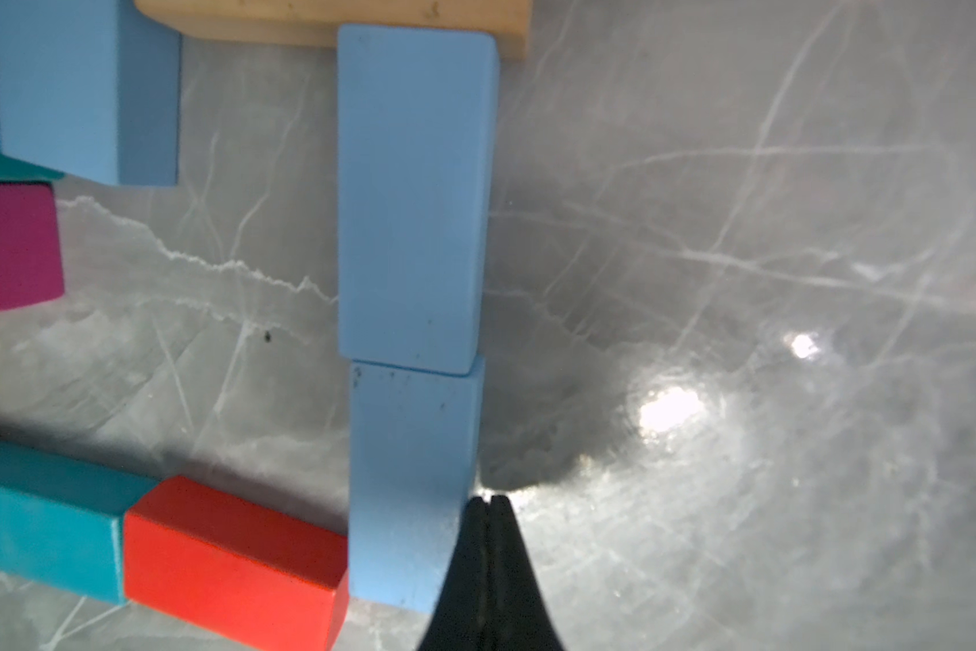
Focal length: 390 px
Width of the light blue rectangular block at (411, 480) please. Answer in cm.
approx. 3.0 cm
what is distance between the red rectangular block at (233, 565) and the teal rectangular block at (29, 517)
Answer in cm.
approx. 6.0 cm
